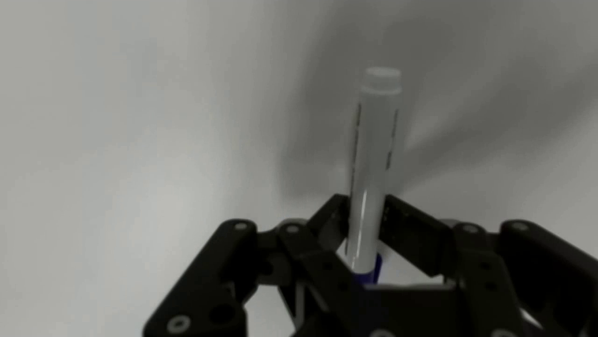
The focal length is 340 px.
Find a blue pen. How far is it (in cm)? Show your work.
Pixel: (371, 173)
Opposite edges: (351, 173), (386, 176)
Apparent size = √((386 − 351)² + (176 − 173)²) = 35 px
Actual size ≈ 1.5 cm
Depth = focal length × actual size / apparent size = 340 × 1.5 / 35 = 14.6 cm
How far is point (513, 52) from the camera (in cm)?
14.6
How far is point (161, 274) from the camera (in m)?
0.22
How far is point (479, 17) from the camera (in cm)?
13.9
